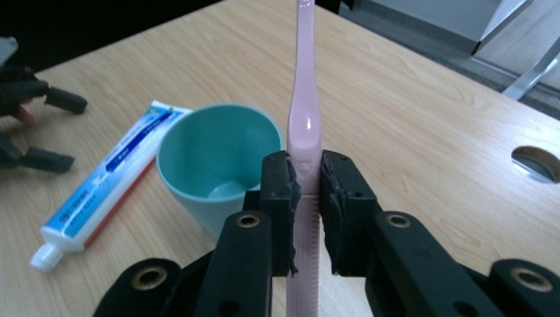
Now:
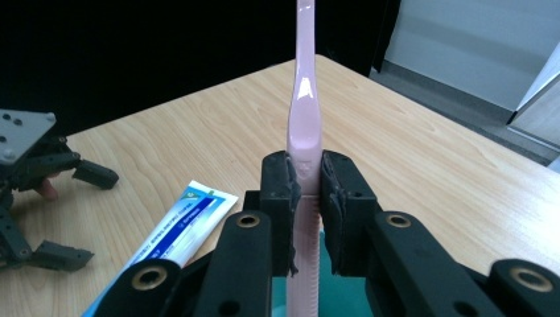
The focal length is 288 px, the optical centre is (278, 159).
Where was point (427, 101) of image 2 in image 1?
[397, 36]
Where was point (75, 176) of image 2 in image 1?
[47, 102]
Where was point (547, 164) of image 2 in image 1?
[502, 90]
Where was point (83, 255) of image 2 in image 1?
[66, 158]
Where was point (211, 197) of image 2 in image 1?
[171, 112]
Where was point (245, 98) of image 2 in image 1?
[200, 30]
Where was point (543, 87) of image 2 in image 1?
[508, 16]
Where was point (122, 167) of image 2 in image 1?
[90, 96]
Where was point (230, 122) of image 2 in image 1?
[187, 52]
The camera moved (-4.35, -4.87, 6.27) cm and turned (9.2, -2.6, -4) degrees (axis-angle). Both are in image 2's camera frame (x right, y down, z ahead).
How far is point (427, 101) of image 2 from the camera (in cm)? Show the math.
Same point in image 1: (397, 36)
Lens distortion: small
With the camera's turn undone = (397, 36) rotated by (-9.2, 2.6, 4) degrees = (413, 94)
Parallax in x = 413 − 427 = -14 px
Pixels from centre = 413 − 278 = 135 px
Depth = (focal length × move right − pixels from centre × move ahead) / parallax = (288 × (-4.35) − 135 × 6.27) / (-14) = (-1252.8 − 846.45) / (-14) = -2099.25 / (-14) = 149.9 cm
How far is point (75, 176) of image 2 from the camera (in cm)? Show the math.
Same point in image 1: (47, 102)
Lens distortion: small
With the camera's turn undone = (47, 102) rotated by (-9.2, 2.6, 4) degrees = (75, 135)
Parallax in y = 135 − 176 = -41 px
Pixels from centre = 135 − 159 = -24 px
Depth = (focal length × move down − pixels from centre × move ahead) / parallax = (288 × (-4.87) − (-24) × 6.27) / (-41) = (-1402.56 − (-150.48)) / (-41) = -1252.08 / (-41) = 30.5 cm
